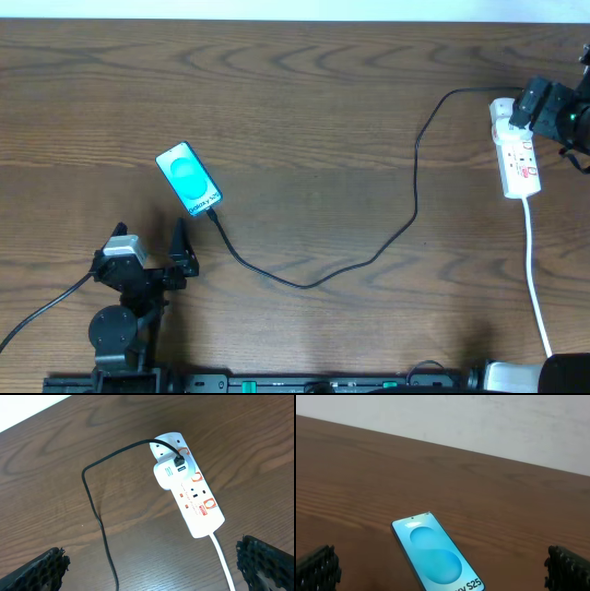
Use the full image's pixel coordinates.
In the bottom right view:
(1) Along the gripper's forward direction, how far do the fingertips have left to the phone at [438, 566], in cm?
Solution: 12.9 centimetres.
